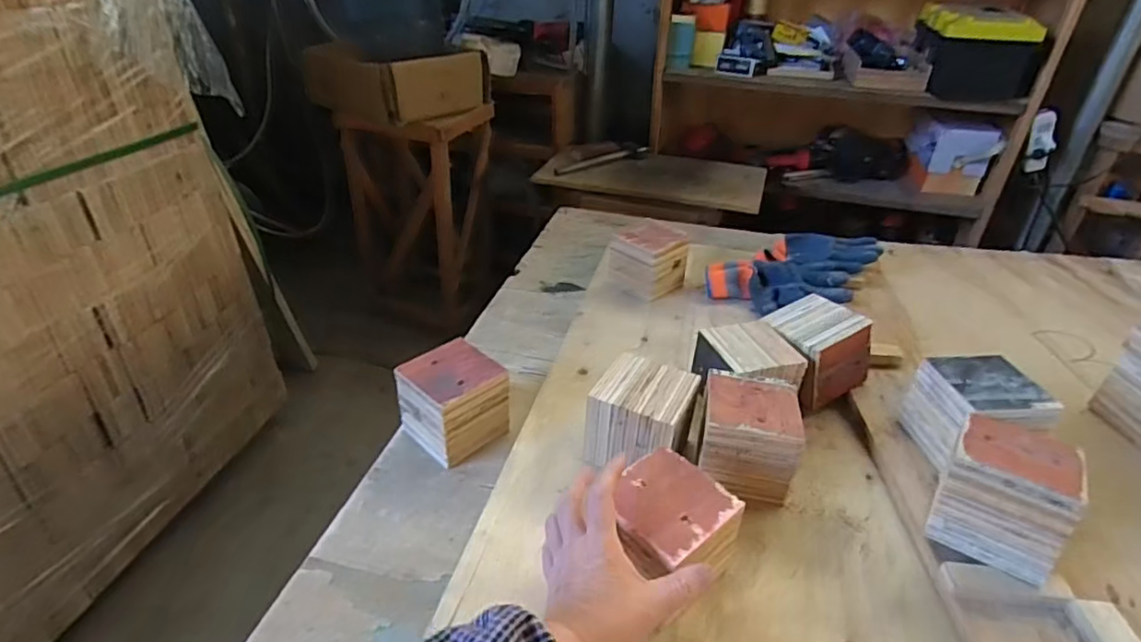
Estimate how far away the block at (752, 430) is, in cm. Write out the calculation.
Edges: (751, 378), (752, 501)
True size ≈ 12.5 cm
Size in pixels = √((752 - 751)² + (501 - 378)²) = 123 px
Focal length ≈ 600 px
Distance from the camera = focal length · true size / size in pixels = 600 · 12.5 / 123 = 61.0 cm
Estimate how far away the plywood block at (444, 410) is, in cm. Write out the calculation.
Edges: (453, 339), (452, 467)
True size ≈ 14.3 cm
Size in pixels = √((453 - 452)² + (467 - 339)²) = 128 px
Distance from the camera = focal length · true size / size in pixels = 600 · 14.3 / 128 = 67.0 cm
